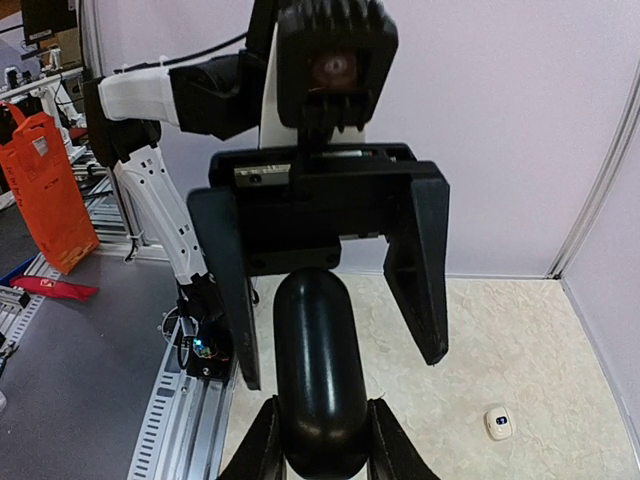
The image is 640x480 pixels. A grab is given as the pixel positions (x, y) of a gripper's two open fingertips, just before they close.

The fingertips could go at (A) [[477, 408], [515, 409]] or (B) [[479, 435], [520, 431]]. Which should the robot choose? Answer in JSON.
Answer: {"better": "B", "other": "slips"}

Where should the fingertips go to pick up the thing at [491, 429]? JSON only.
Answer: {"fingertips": [[477, 419], [519, 429]]}

